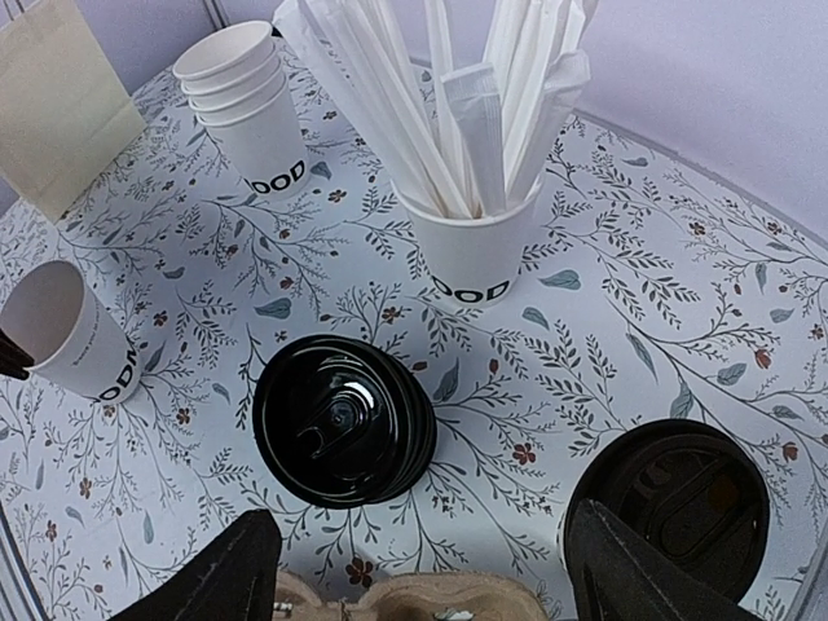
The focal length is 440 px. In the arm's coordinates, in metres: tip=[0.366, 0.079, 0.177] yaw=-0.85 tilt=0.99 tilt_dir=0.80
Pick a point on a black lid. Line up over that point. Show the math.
Black lid: pixel (340, 410)
Spot straight below the gripper: (454, 540)
Error right in the image ≈ -0.054 m
Error up in the image ≈ 0.067 m
Image right, in the arm's axes = (cos(yaw), sin(yaw)) = (cos(-0.85), sin(-0.85)) = (0.660, -0.751)
Image up, in the arm's axes = (-sin(yaw), cos(yaw)) = (0.751, 0.660)
Move = error right × image right + error up × image up = -0.054 × (0.660, -0.751) + 0.067 × (0.751, 0.660) = (0.015, 0.085) m
Target = tip + move = (0.366, 0.079) + (0.015, 0.085) = (0.381, 0.164) m
Distance to move = √(0.015² + 0.085²) = 0.086 m
Already lined up (within 0.02 m)? 0.086 ≥ 0.02, so no
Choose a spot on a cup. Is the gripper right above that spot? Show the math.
Cup: pixel (53, 316)
Spot straight below the gripper: (454, 540)
Error right in the image ≈ -0.293 m
Error up in the image ≈ 0.131 m
Image right, in the arm's axes = (cos(yaw), sin(yaw)) = (cos(-0.85), sin(-0.85)) = (0.660, -0.751)
Image up, in the arm's axes = (-sin(yaw), cos(yaw)) = (0.751, 0.660)
Move = error right × image right + error up × image up = -0.293 × (0.660, -0.751) + 0.131 × (0.751, 0.660) = (-0.095, 0.307) m
Target = tip + move = (0.366, 0.079) + (-0.095, 0.307) = (0.271, 0.386) m
Distance to move = √((-0.095)² + 0.307²) = 0.321 m
Lined up (within 0.02 m)? 0.321 ≥ 0.02, so no
